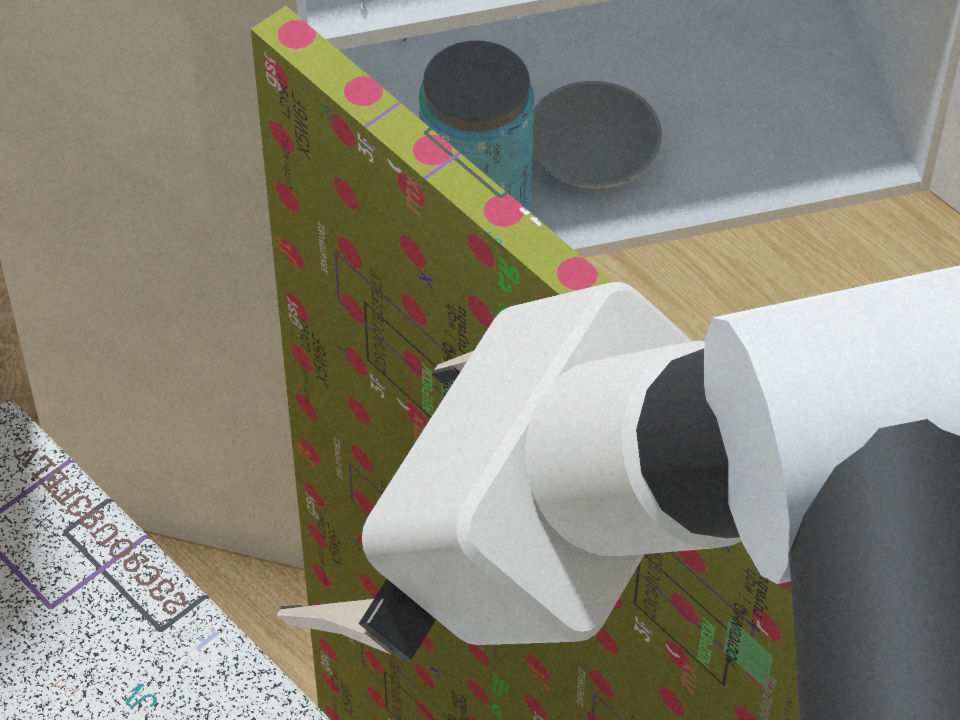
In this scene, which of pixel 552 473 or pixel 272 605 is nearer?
pixel 552 473

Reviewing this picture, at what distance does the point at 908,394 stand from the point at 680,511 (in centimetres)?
9.4

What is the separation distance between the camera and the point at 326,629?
0.83m

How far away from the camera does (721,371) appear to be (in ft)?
2.13

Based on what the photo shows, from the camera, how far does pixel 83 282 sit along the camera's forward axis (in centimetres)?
164.9

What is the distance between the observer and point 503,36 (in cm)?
213.7

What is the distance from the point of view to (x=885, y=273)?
6.634ft

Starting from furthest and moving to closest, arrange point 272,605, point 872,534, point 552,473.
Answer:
1. point 272,605
2. point 552,473
3. point 872,534

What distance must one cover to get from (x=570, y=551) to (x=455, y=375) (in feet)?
0.49

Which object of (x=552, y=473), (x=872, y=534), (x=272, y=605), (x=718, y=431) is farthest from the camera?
(x=272, y=605)

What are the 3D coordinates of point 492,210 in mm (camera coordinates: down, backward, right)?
(-61, -1103, 5)

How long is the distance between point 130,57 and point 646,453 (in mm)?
820

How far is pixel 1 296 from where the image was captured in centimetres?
111.6

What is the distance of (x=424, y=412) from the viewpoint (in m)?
1.26

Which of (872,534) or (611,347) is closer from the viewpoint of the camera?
(872,534)

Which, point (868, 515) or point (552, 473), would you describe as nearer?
point (868, 515)

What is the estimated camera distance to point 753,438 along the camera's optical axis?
631 mm

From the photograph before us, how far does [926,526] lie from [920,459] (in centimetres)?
1.9

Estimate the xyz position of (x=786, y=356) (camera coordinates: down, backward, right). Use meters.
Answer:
(-0.001, -0.618, 0.071)

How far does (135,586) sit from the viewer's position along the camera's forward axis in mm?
1116

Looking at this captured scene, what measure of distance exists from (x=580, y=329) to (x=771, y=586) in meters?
0.36

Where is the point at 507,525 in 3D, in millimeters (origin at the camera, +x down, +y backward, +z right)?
(45, -734, 8)

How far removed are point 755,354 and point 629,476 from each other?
86mm
